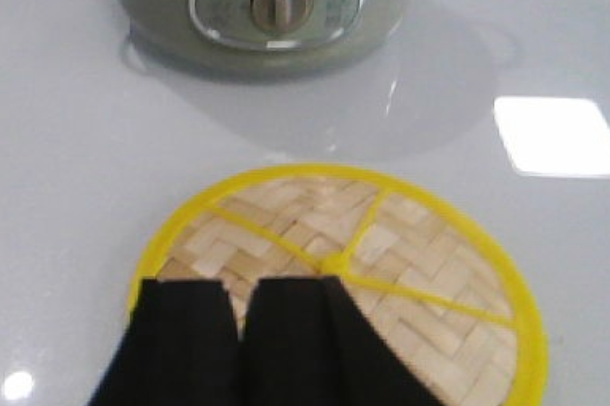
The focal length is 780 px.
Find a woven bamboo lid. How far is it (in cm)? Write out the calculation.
Location: (433, 283)
Edge pixels: (186, 203), (545, 353)
Size in pixels = sqrt((545 - 186)^2 + (353 - 203)^2) = 389 px
Physical size ≈ 21.4 cm
Distance = focal length * physical size / size in pixels = 780 * 21.4 / 389 = 42.9 cm
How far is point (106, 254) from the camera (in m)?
0.472
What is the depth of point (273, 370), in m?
0.092
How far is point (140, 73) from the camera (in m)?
0.605
